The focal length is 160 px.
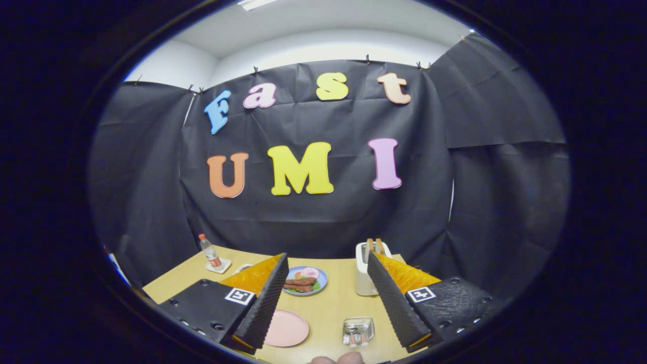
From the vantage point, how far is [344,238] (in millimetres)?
855

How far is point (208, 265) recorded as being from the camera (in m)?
0.55

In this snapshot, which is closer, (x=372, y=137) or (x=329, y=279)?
(x=329, y=279)

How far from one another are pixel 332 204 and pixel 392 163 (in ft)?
1.35

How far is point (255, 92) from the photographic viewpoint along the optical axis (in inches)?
35.29

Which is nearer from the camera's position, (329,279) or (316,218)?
(329,279)

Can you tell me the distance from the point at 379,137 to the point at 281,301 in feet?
3.32

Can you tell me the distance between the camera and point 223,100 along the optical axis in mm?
892

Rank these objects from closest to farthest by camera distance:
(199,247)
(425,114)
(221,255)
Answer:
(221,255), (425,114), (199,247)

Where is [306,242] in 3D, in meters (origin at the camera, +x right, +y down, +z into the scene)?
(-0.125, 0.376, 0.861)

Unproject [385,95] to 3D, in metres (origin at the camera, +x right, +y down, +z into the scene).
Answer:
(0.365, -0.647, 0.836)

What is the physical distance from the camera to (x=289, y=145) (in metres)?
0.89

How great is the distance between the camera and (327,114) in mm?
880

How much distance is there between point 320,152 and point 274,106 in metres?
0.48

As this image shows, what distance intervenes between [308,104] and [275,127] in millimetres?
258

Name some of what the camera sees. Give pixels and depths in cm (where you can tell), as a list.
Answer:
- bottle [209,251]: 52.4 cm
- pink plate [286,328]
- white toaster [364,275]
- small wire cutlery holder [358,331]
- wooden table [329,308]

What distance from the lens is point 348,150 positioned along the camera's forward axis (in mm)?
874

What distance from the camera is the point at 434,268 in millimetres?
759
